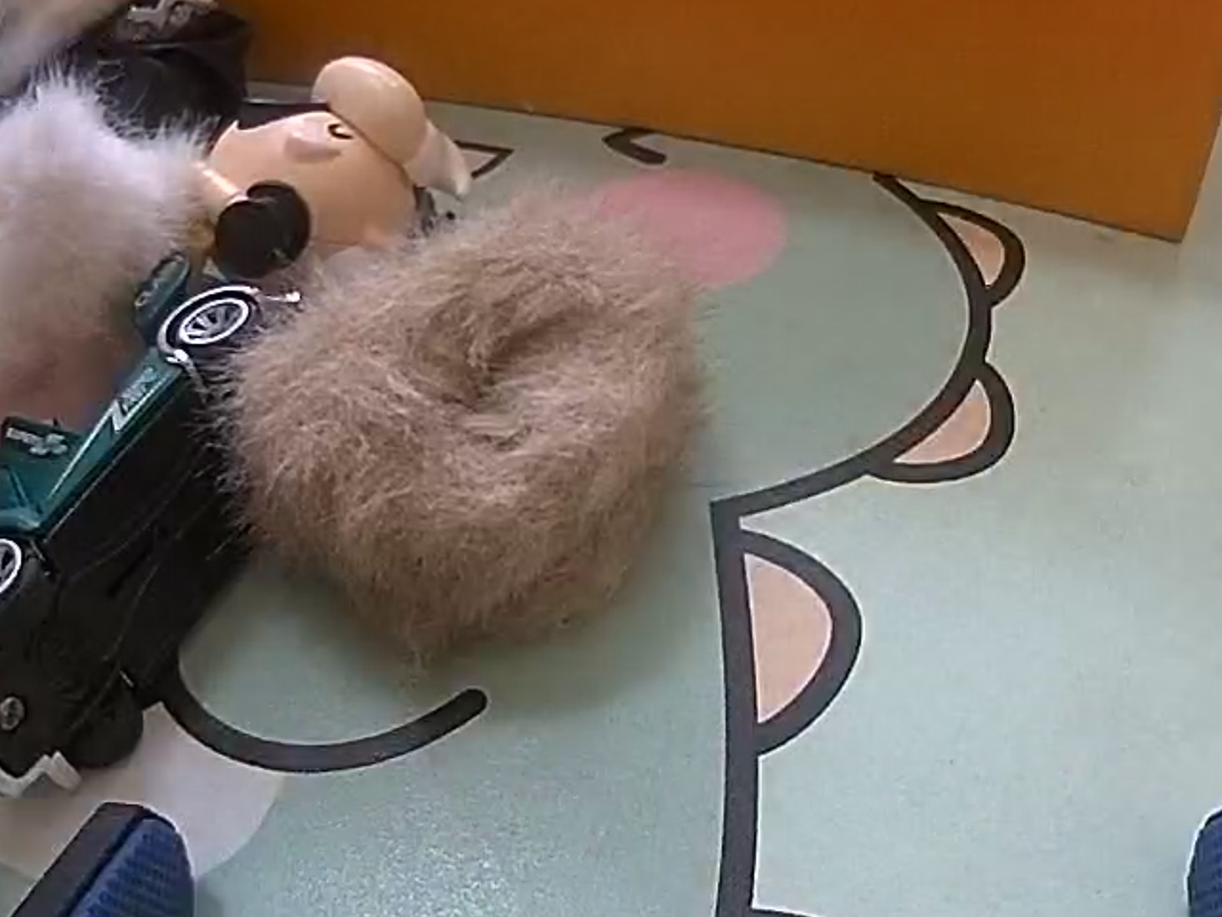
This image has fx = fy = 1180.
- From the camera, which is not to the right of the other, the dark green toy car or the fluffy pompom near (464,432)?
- the dark green toy car
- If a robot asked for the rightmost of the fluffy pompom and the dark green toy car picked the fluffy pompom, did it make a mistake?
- no
